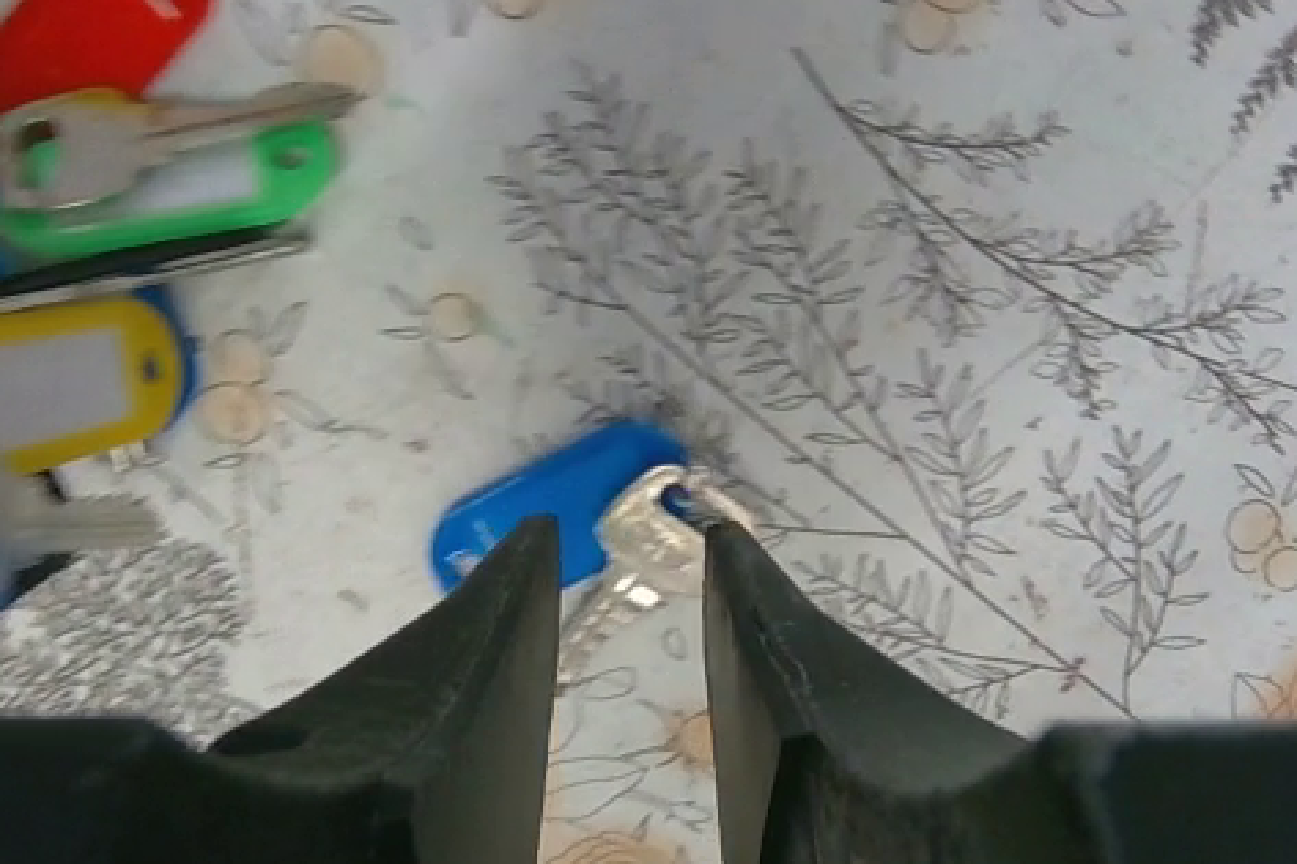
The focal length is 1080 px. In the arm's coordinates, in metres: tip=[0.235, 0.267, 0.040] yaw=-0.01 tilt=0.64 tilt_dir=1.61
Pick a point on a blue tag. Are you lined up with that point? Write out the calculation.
Blue tag: pixel (579, 481)
Going straight down, the gripper lands at: (638, 483)
Offset right in the picture ≈ -0.010 m
Offset up in the picture ≈ 0.001 m
Picture right, in the arm's axes = (cos(yaw), sin(yaw)) = (cos(-0.01), sin(-0.01)) = (1.000, -0.010)
Picture up, in the arm's axes = (-sin(yaw), cos(yaw)) = (0.010, 1.000)
Move = offset right × picture right + offset up × picture up = -0.010 × (1.000, -0.010) + 0.001 × (0.010, 1.000) = (-0.010, 0.001) m
Goal = tip + move = (0.235, 0.267) + (-0.010, 0.001) = (0.225, 0.268) m
Length of the move = √((-0.010)² + 0.001²) = 0.010 m
Lined up (within 0.02 m)? 0.010 < 0.02, so yes
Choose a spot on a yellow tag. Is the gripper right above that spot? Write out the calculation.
Yellow tag: pixel (67, 385)
Going straight down, the gripper lands at: (638, 483)
Offset right in the picture ≈ -0.082 m
Offset up in the picture ≈ 0.021 m
Picture right, in the arm's axes = (cos(yaw), sin(yaw)) = (cos(-0.01), sin(-0.01)) = (1.000, -0.010)
Picture up, in the arm's axes = (-sin(yaw), cos(yaw)) = (0.010, 1.000)
Move = offset right × picture right + offset up × picture up = -0.082 × (1.000, -0.010) + 0.021 × (0.010, 1.000) = (-0.082, 0.022) m
Goal = tip + move = (0.235, 0.267) + (-0.082, 0.022) = (0.153, 0.289) m
Length of the move = √((-0.082)² + 0.022²) = 0.085 m
Lined up (within 0.02 m)? 0.085 ≥ 0.02, so no
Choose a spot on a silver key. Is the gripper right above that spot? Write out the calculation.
Silver key: pixel (111, 141)
Going straight down, the gripper lands at: (638, 483)
Offset right in the picture ≈ -0.080 m
Offset up in the picture ≈ 0.055 m
Picture right, in the arm's axes = (cos(yaw), sin(yaw)) = (cos(-0.01), sin(-0.01)) = (1.000, -0.010)
Picture up, in the arm's axes = (-sin(yaw), cos(yaw)) = (0.010, 1.000)
Move = offset right × picture right + offset up × picture up = -0.080 × (1.000, -0.010) + 0.055 × (0.010, 1.000) = (-0.079, 0.056) m
Goal = tip + move = (0.235, 0.267) + (-0.079, 0.056) = (0.156, 0.323) m
Length of the move = √((-0.079)² + 0.056²) = 0.097 m
Lined up (within 0.02 m)? 0.097 ≥ 0.02, so no
